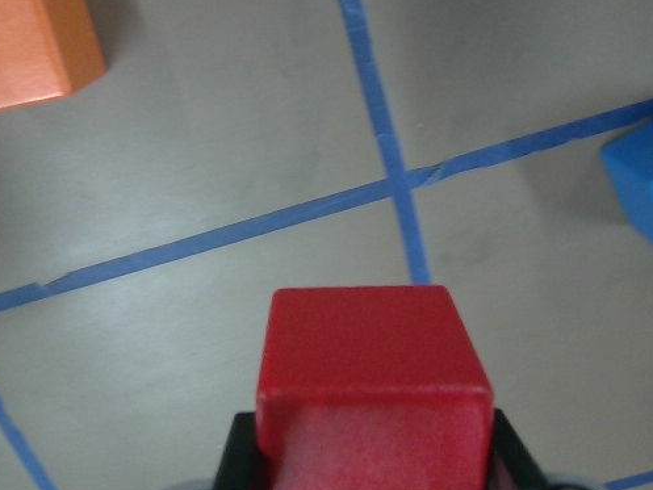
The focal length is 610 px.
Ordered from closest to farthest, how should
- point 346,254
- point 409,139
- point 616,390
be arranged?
point 409,139, point 346,254, point 616,390

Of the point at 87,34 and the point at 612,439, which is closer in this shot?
the point at 87,34

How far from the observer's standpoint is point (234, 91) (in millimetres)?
277

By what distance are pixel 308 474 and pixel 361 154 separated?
187 mm

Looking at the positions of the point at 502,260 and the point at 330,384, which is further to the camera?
the point at 502,260

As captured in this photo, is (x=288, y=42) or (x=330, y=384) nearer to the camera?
(x=330, y=384)

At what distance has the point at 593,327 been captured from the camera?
34.1 cm

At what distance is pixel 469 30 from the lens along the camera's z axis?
27.0 cm

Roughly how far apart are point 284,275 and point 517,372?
147mm

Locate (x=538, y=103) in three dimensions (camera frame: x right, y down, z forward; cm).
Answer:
(9.9, -6.7, 28.5)

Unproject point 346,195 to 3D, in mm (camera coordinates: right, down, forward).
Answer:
(10, -25, 301)

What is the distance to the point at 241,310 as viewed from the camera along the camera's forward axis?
32.7 centimetres

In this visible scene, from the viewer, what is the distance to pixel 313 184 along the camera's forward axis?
0.979 feet

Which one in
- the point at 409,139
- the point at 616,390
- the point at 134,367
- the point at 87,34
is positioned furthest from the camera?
the point at 616,390

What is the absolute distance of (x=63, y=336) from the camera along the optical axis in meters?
0.330

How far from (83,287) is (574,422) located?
0.293 meters

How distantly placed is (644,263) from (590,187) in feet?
0.188

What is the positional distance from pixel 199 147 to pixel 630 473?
0.333 m

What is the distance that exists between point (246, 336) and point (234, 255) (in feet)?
0.163

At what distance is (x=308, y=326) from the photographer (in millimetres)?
150

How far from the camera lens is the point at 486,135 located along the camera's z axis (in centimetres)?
29.1

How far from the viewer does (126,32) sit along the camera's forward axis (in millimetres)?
264

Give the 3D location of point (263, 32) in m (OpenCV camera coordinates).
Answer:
(-0.028, -0.094, 0.266)
